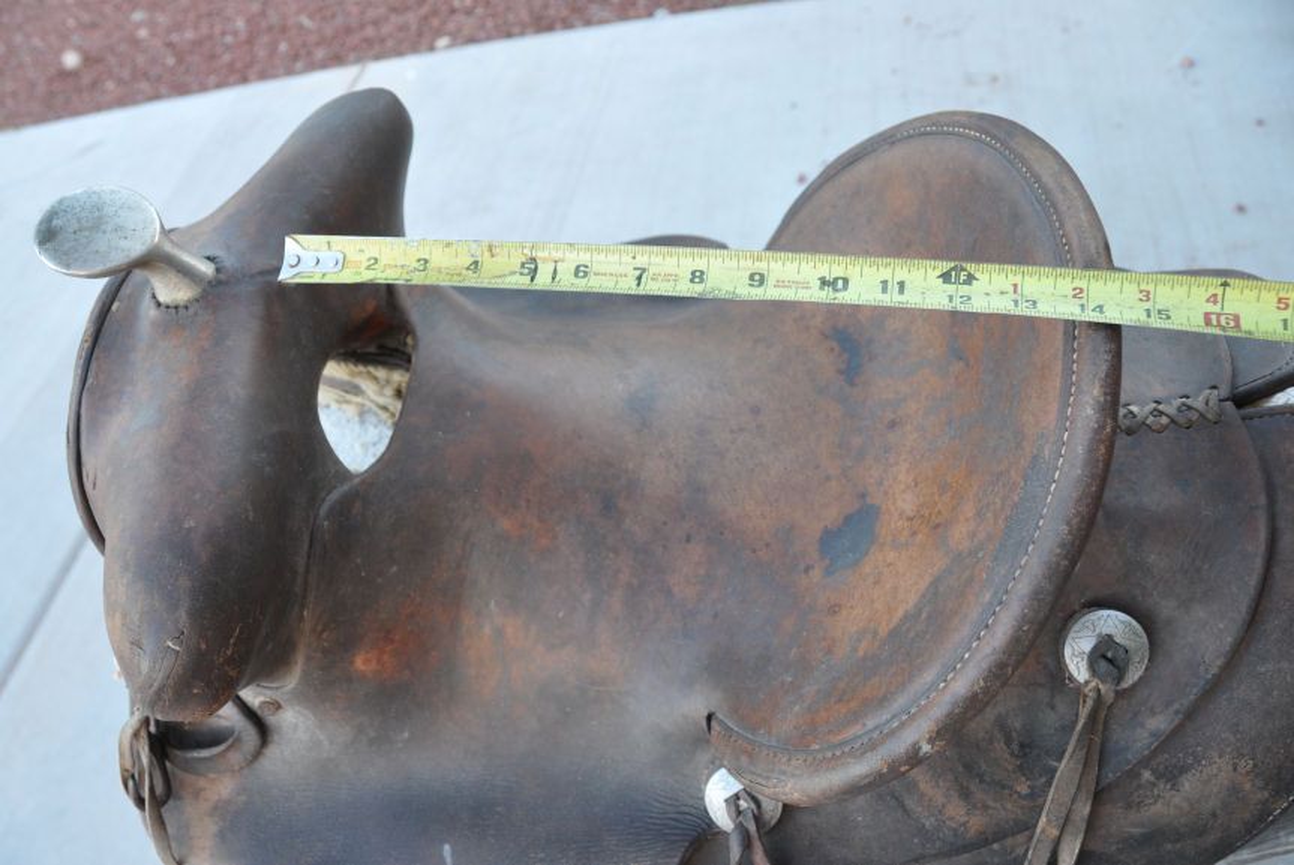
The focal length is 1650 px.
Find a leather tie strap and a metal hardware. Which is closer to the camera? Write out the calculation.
Leather tie strap: pixel (147, 780), depth ≈ 78.2 cm
Metal hardware: pixel (119, 243), depth ≈ 70.6 cm
Compare the depths: 70.6 < 78.2
Answer: metal hardware
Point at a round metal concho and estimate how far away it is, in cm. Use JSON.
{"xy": [1096, 630], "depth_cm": 72.0}
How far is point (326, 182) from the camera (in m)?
0.821
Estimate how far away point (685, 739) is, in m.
0.772
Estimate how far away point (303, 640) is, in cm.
79.5
